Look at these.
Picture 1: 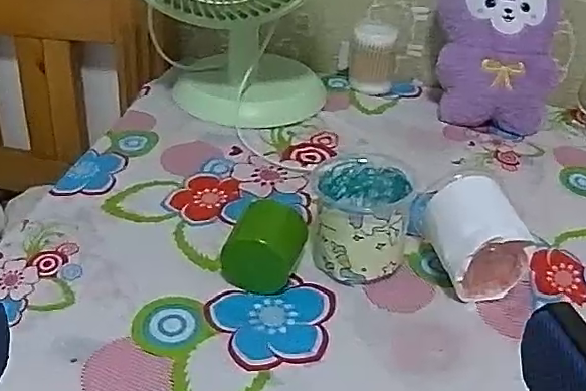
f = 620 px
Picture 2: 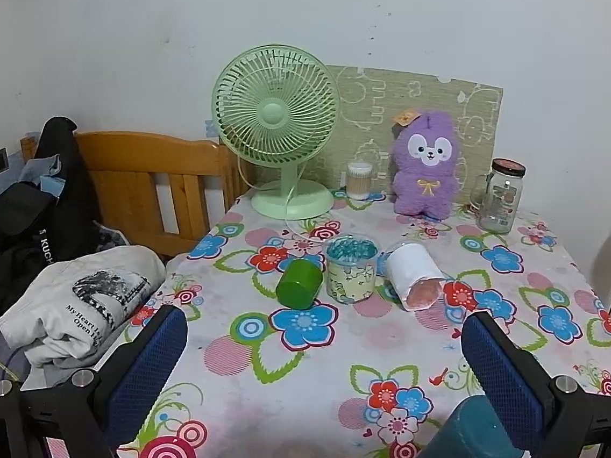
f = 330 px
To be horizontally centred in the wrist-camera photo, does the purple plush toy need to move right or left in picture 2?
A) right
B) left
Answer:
B)
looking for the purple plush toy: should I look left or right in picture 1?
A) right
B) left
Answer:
A)
